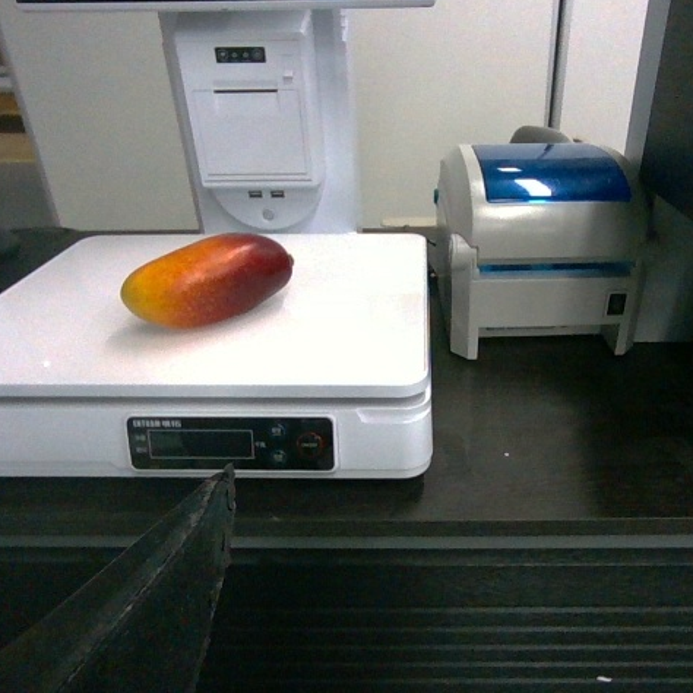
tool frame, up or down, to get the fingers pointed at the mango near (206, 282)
Down
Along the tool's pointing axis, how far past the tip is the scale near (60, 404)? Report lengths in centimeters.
22.7 centimeters
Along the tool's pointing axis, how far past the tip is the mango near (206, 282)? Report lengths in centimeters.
29.5 centimeters
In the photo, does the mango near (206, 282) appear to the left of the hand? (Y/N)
Y
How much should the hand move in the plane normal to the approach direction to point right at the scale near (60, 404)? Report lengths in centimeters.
Left: 23.5 centimeters, down: 14.4 centimeters
